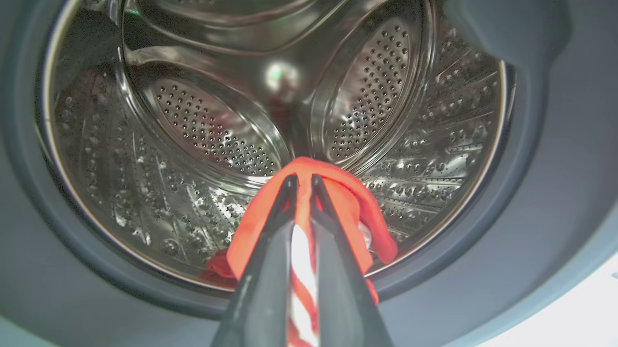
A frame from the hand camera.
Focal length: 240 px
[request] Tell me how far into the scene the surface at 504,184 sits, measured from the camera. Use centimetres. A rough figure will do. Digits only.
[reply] 17
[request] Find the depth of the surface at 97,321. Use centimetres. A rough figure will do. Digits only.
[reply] 15
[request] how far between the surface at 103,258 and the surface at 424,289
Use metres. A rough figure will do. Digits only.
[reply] 0.27
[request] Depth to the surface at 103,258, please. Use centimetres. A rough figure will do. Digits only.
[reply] 17
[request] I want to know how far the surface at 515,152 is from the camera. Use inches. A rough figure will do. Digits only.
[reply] 6
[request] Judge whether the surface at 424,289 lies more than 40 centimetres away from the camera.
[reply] no
